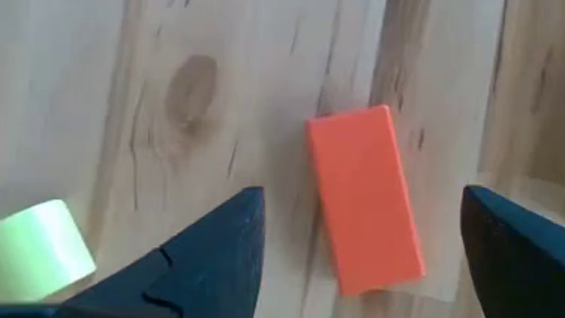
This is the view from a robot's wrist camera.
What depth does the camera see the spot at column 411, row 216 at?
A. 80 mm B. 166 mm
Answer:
B
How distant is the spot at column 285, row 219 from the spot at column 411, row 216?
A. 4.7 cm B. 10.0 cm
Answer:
A
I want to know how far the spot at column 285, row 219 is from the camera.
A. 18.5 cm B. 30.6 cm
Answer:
A
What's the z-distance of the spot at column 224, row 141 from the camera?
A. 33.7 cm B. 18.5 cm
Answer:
B
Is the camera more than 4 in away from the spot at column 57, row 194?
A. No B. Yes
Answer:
B
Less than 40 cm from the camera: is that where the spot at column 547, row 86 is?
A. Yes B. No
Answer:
A
